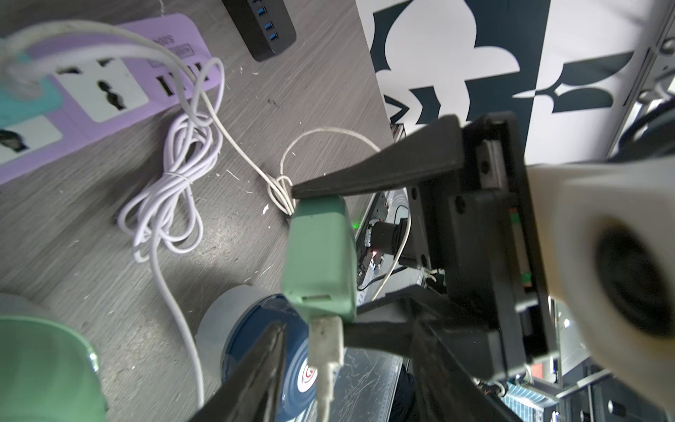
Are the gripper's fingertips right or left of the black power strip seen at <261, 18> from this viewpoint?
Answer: Right.
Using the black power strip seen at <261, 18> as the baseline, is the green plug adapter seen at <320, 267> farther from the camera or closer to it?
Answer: Closer.
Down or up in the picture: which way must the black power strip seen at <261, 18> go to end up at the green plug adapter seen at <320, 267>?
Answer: Down.
